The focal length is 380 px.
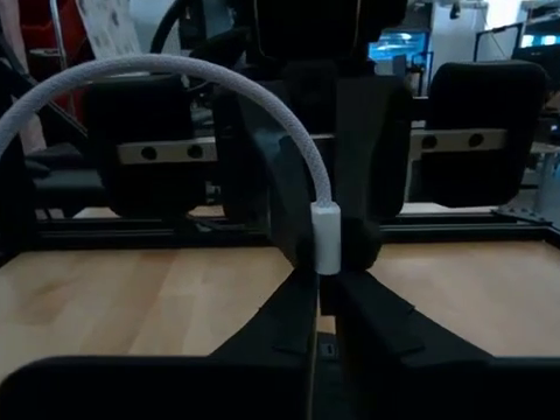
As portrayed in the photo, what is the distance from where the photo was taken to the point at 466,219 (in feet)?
1.882

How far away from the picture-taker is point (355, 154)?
0.399 ft

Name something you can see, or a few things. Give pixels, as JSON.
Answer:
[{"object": "cable", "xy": [147, 63]}]

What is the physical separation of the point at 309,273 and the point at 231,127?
0.090 metres

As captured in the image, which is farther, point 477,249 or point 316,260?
point 477,249

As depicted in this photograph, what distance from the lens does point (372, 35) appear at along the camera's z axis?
17.7 centimetres

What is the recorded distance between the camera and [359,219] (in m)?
0.102

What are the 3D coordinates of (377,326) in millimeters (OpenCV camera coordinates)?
(17, 21, 67)

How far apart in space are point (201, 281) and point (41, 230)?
250 millimetres

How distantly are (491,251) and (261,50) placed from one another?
453mm

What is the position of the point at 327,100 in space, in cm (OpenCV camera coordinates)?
(1.9, -4.5, 15.4)

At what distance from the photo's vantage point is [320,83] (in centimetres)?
16.4

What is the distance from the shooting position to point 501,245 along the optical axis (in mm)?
515

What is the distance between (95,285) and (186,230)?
0.142 metres

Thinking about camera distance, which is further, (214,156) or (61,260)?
(61,260)

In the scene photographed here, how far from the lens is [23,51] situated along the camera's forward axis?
176.1 centimetres

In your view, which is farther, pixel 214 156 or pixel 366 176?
pixel 214 156

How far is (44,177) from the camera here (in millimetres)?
800
